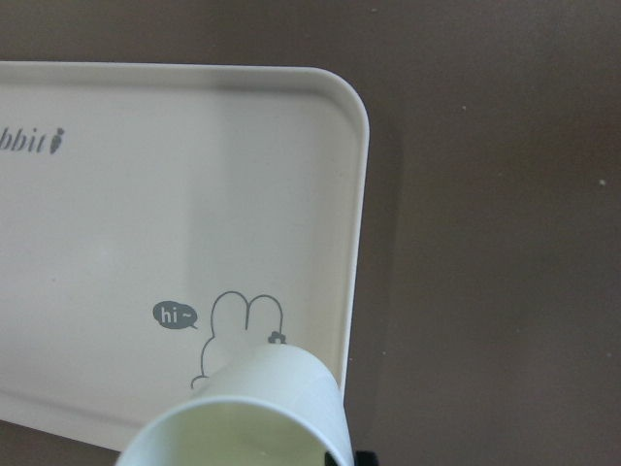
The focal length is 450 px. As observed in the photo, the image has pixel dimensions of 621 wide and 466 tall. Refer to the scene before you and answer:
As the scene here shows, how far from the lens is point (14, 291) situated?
0.285 metres

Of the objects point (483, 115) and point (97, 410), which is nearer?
point (483, 115)

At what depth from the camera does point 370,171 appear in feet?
0.767

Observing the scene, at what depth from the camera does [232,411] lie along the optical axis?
191 mm

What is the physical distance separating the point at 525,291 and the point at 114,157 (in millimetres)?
239

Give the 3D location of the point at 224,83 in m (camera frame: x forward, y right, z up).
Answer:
(0.251, -0.049, 0.082)

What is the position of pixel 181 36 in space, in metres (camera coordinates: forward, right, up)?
(0.258, -0.075, 0.112)

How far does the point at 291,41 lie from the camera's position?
0.243 m

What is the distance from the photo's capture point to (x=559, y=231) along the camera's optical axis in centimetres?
21.4

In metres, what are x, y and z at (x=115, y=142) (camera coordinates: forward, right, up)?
(0.267, -0.117, 0.053)

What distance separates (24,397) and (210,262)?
0.157 meters

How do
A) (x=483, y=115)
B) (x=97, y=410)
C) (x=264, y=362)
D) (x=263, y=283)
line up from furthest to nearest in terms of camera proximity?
(x=97, y=410) → (x=263, y=283) → (x=483, y=115) → (x=264, y=362)

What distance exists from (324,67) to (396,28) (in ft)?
0.135

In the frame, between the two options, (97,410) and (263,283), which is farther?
(97,410)

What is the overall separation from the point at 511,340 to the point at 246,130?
175mm

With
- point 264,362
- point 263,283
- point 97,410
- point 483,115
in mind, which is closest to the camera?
point 264,362

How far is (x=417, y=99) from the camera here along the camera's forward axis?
22.8 cm

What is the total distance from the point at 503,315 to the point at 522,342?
16 mm

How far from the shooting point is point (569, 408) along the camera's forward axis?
0.214 metres

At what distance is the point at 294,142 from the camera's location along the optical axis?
241 millimetres

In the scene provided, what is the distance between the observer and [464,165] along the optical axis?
223mm

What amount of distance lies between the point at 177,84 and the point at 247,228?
0.305 feet

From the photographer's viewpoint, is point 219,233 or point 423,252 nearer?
point 423,252
